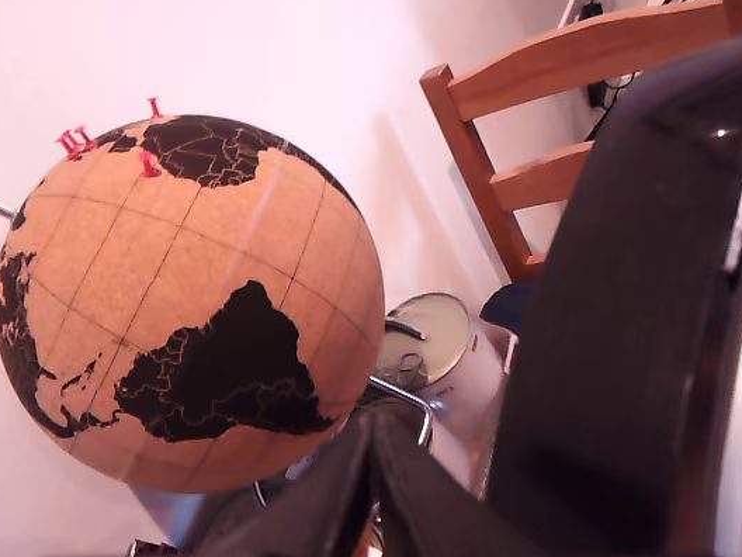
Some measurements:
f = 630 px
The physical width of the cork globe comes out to 21.7 centimetres.
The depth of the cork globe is 30.8 centimetres.
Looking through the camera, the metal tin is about 51.8 centimetres away.
